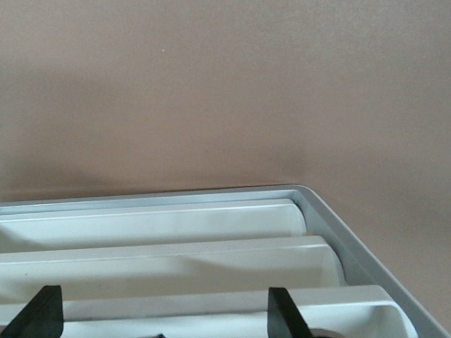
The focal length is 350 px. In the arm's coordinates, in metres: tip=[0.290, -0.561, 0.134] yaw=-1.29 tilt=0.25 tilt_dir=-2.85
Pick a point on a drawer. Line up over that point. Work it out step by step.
Drawer: pixel (166, 324)
Where the gripper would land: (165, 307)
Error right in the picture ≈ 0.002 m
Error up in the picture ≈ -0.002 m
Picture right, in the arm's axes = (cos(yaw), sin(yaw)) = (cos(-1.29), sin(-1.29)) = (0.277, -0.961)
Picture up, in the arm's axes = (-sin(yaw), cos(yaw)) = (0.961, 0.277)
Move = error right × picture right + error up × picture up = 0.002 × (0.277, -0.961) + (-0.002) × (0.961, 0.277) = (-0.001, -0.002) m
Target = tip + move = (0.290, -0.561) + (-0.001, -0.002) = (0.289, -0.563) m
Distance to move = √((-0.001)² + (-0.002)²) = 0.002 m
Lined up before the move (within 0.02 m)? 0.002 < 0.02, so yes
